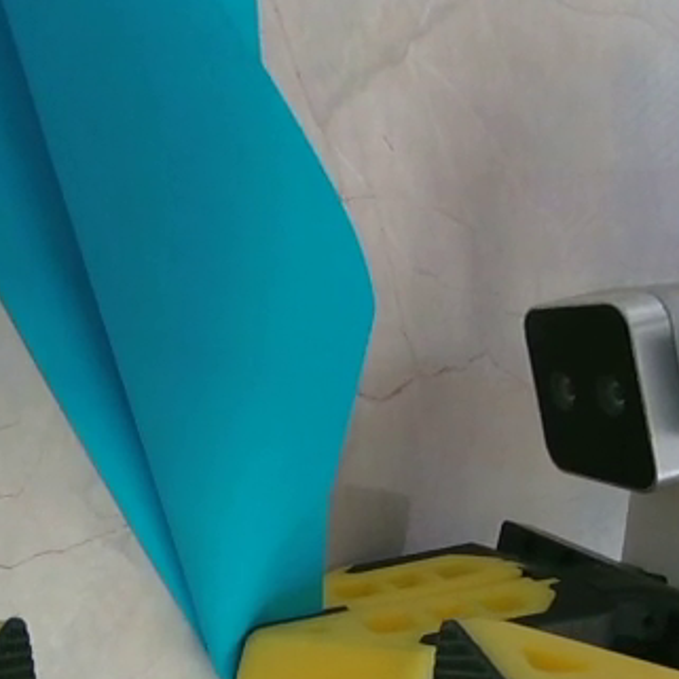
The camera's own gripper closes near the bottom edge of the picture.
Before approaching the teal paper sheet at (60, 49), the arm must first move 0.02m to the left and 0.06m up.
The axial distance from the jaws to the teal paper sheet is 0.06m.
